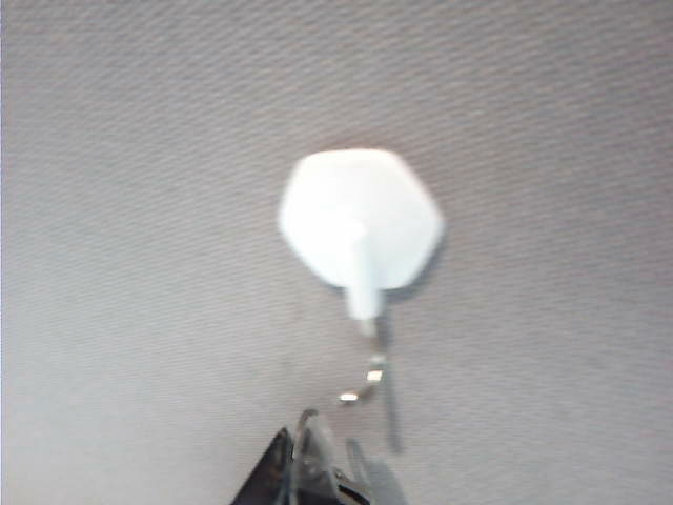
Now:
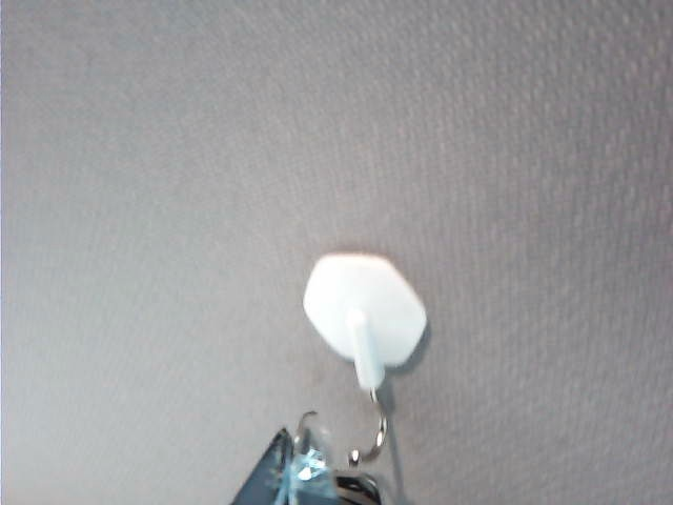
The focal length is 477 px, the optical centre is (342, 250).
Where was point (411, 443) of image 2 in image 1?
[411, 379]
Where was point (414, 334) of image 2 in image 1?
[425, 245]
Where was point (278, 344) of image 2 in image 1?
[247, 276]
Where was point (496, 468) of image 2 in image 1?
[511, 399]
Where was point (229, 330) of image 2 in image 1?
[184, 264]
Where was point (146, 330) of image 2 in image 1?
[76, 273]
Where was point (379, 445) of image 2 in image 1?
[371, 385]
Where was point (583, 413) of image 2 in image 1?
[624, 327]
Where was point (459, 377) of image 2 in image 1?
[475, 297]
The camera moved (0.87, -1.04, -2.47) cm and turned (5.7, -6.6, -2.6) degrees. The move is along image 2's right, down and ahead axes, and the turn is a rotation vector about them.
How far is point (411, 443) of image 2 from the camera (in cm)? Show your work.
Same point in image 1: (411, 379)
Lens distortion: small
Without the rotation = (411, 379) rotated by (-5.7, 6.6, 2.6) degrees = (464, 440)
Disparity in x = 464 − 411 = 53 px
Pixels from centre = 464 − 342 = 122 px
Depth = (focal length × move right − pixels from centre × move ahead) / disparity = (477 × 0.87 − 122 × (-2.47)) / 53 = (414.99 − (-301.34)) / 53 = 716.33 / 53 = 13.5 cm
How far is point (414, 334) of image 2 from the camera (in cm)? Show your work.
Same point in image 1: (425, 245)
Lens distortion: small
Without the rotation = (425, 245) rotated by (-5.7, 6.6, 2.6) degrees = (483, 298)
Disparity in x = 483 − 414 = 69 px
Pixels from centre = 483 − 342 = 141 px
Depth = (focal length × move right − pixels from centre × move ahead) / disparity = (477 × 0.87 − 141 × (-2.47)) / 69 = (414.99 − (-348.27)) / 69 = 763.26 / 69 = 11.1 cm
